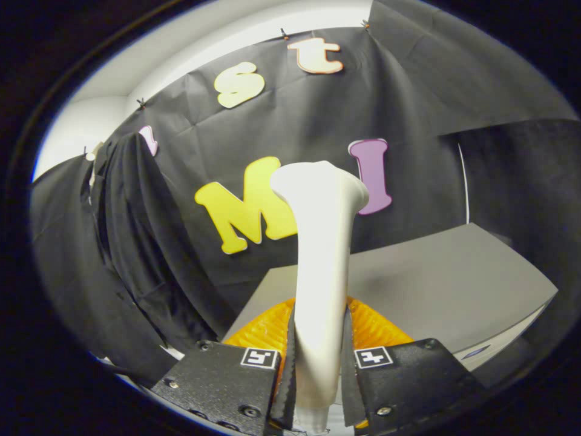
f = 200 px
Prompt: I'd like to know which is nearer the camera: the white garment steamer at 321,254 or the grey counter at 449,284.
Response: the white garment steamer

Prompt: Find the depth of the spot at pixel 254,151. I need it in cm. Roughly is fine. Spell it out.
Response: sixty-two centimetres

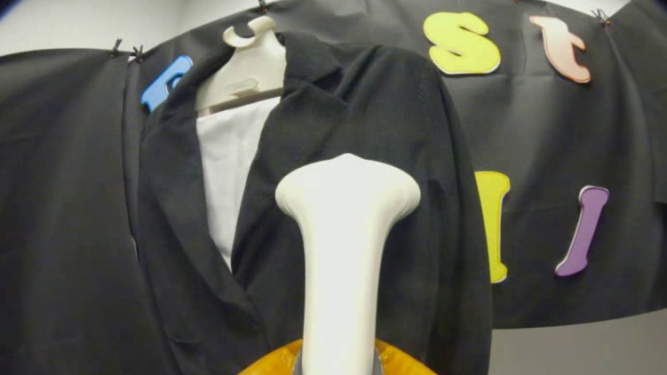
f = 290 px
Prompt: I'd like to know which is nearer the camera: the spot at pixel 284,287 or the cream garment steamer at 341,295.
Response: the cream garment steamer at 341,295

Prompt: Find the depth of the dark jacket at 351,134. I need it in cm. Roughly is fine. Spell it out.
Response: twenty-four centimetres

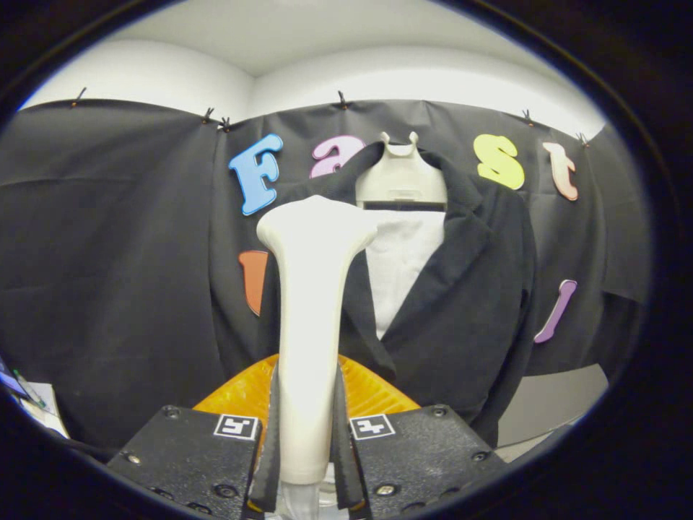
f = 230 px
Prompt: I'd like to know which is nearer the camera: the white garment steamer at 311,289 or the black jacket at 463,289.
Response: the white garment steamer

Prompt: Find the depth of the spot at pixel 447,357. I need it in cm. Roughly is fine. Spell it out.
Response: twenty-six centimetres

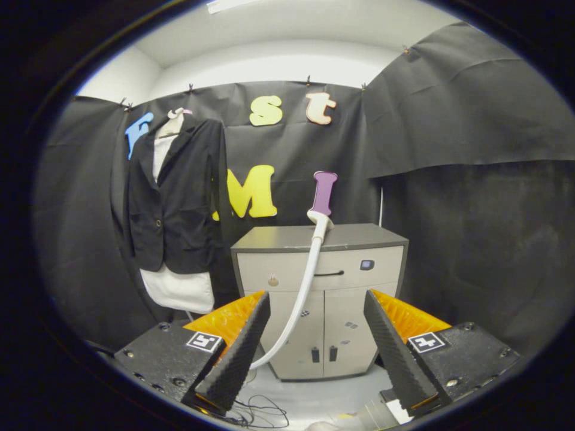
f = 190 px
Prompt: Find the depth of the black jacket at 175,197. I need it in cm. Roughly is fine. Spell it out.
Response: fifty-seven centimetres

